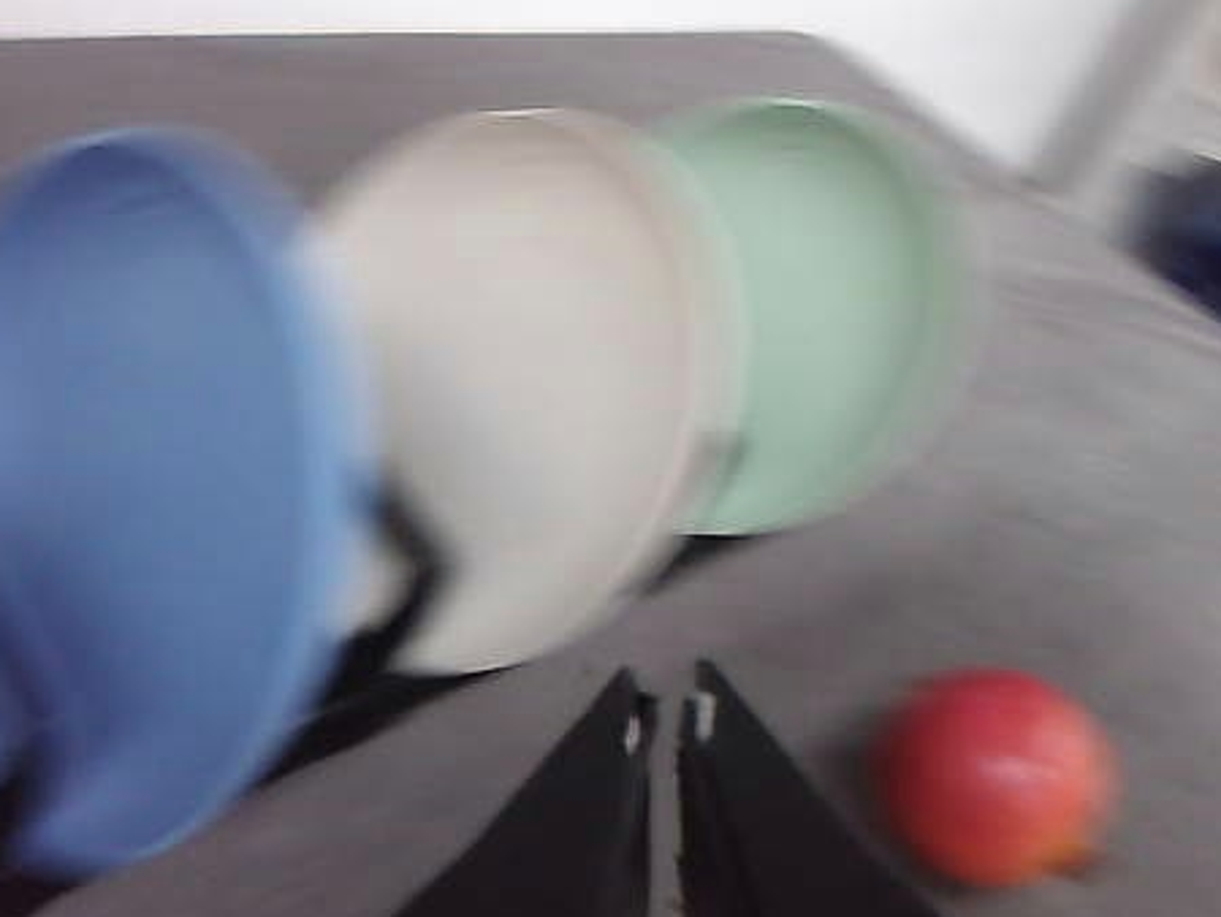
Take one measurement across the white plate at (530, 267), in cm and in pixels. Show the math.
Physical size ≈ 19.2 cm
Edges: (491, 116), (591, 621)
Size in pixels = sqrt((591 - 491)^2 + (621 - 116)^2) = 515 px
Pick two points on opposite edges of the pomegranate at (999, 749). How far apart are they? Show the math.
Physical size ≈ 7.7 cm
Edges: (999, 671), (999, 885)
Size in pixels = 885 - 671 = 214 px
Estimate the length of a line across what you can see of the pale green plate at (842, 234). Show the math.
Physical size ≈ 18.7 cm
Edges: (810, 104), (841, 504)
Size in pixels = sqrt((841 - 810)^2 + (504 - 104)^2) = 401 px
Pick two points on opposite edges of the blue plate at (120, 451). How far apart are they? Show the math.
Physical size ≈ 20.4 cm
Edges: (116, 131), (128, 858)
Size in pixels = sqrt((128 - 116)^2 + (858 - 131)^2) = 727 px
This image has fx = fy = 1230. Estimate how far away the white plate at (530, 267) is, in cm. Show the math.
Depth = focal length * physical size / size in pixels = 1230 * 19.2 / 515 = 45.9 cm
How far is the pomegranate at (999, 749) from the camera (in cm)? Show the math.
Depth = focal length * physical size / size in pixels = 1230 * 7.7 / 214 = 44.3 cm
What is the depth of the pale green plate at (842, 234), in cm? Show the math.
Depth = focal length * physical size / size in pixels = 1230 * 18.7 / 401 = 57.4 cm
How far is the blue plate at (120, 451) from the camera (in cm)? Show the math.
Depth = focal length * physical size / size in pixels = 1230 * 20.4 / 727 = 34.5 cm
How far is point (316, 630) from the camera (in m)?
0.308
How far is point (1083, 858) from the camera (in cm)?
47.1
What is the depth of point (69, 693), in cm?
38.2
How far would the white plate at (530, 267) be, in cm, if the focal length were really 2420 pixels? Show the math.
Depth = focal length * physical size / size in pixels = 2420 * 19.2 / 515 = 90.2 cm
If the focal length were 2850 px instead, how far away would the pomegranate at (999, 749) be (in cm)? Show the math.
Depth = focal length * physical size / size in pixels = 2850 * 7.7 / 214 = 102.5 cm
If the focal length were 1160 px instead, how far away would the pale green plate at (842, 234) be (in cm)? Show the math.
Depth = focal length * physical size / size in pixels = 1160 * 18.7 / 401 = 54.1 cm
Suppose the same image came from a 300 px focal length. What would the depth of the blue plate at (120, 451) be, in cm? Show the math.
Depth = focal length * physical size / size in pixels = 300 * 20.4 / 727 = 8.4 cm
